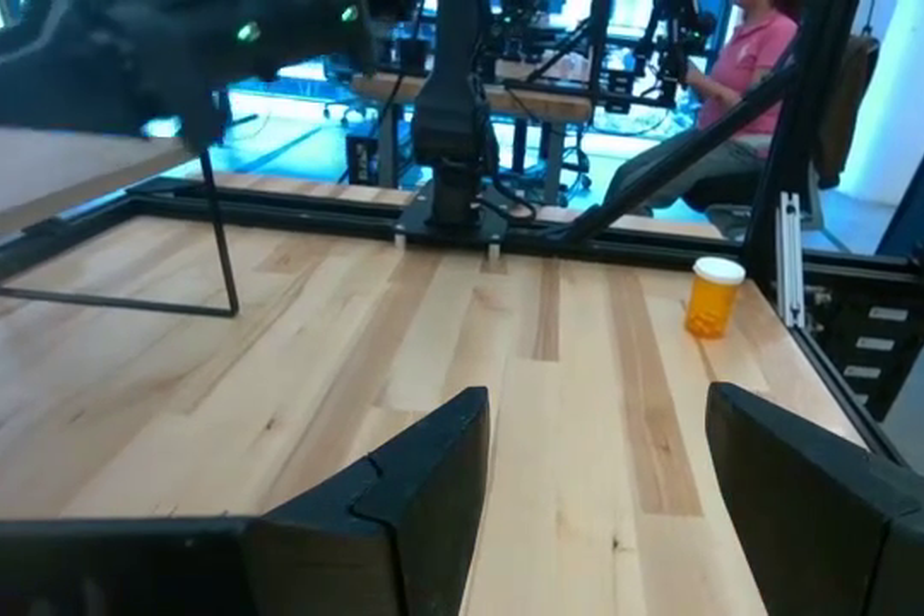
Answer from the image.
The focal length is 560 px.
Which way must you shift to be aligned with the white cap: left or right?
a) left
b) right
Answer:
b
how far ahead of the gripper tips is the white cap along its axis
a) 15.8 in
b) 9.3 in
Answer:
a
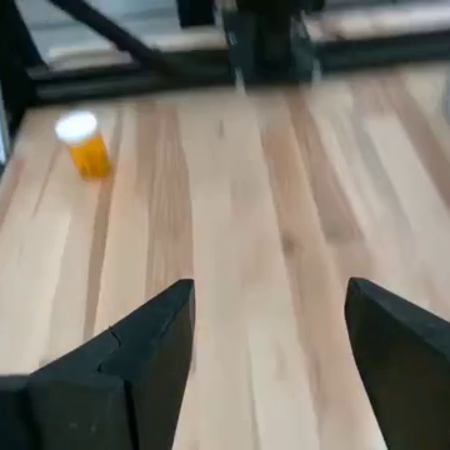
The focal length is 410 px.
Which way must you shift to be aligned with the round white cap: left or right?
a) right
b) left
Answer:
b
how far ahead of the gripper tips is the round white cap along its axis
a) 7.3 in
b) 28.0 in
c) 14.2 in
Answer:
c
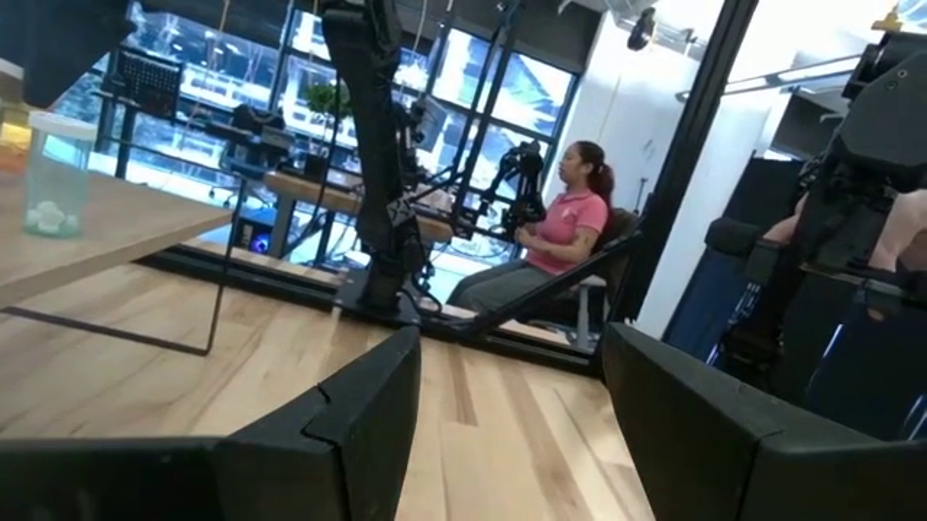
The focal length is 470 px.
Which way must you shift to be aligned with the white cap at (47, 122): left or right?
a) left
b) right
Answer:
a
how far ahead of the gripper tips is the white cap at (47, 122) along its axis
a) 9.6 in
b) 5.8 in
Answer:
b
